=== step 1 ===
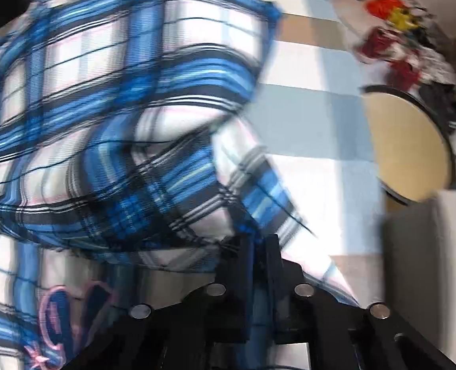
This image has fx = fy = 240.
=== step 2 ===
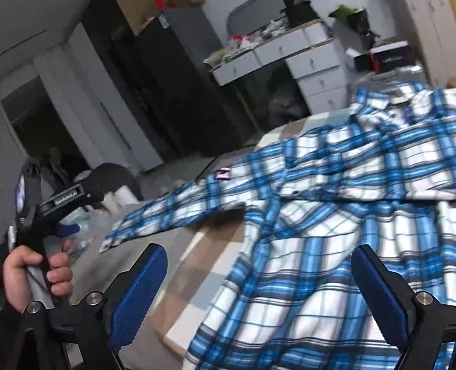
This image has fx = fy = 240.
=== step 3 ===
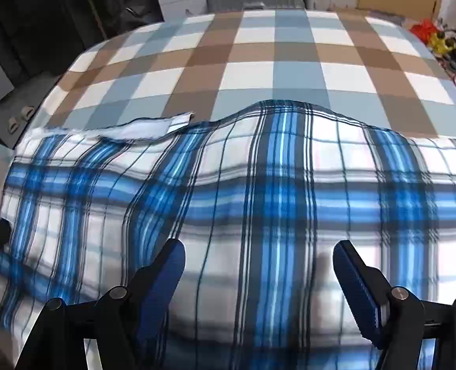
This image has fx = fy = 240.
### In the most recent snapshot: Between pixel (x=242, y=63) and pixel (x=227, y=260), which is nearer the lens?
pixel (x=227, y=260)

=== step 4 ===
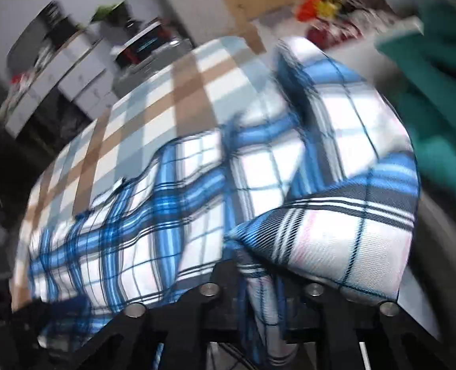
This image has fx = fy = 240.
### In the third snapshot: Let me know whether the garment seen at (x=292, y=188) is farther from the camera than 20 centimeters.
no

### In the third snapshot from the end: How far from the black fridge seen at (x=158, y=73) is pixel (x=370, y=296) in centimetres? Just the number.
225.2

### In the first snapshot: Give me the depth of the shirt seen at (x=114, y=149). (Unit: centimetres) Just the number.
12.0

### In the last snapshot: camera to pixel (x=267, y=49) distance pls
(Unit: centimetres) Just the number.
124.3

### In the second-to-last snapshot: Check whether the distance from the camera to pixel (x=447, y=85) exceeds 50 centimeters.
no

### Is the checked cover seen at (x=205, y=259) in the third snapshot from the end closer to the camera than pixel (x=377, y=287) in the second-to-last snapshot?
no

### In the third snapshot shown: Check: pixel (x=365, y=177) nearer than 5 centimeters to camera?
no

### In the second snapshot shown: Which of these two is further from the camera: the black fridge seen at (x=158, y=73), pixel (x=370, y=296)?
black fridge seen at (x=158, y=73)

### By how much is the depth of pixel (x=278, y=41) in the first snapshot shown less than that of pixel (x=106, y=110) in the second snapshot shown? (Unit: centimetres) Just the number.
250.0

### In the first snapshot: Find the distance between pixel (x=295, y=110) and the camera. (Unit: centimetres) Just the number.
16.1

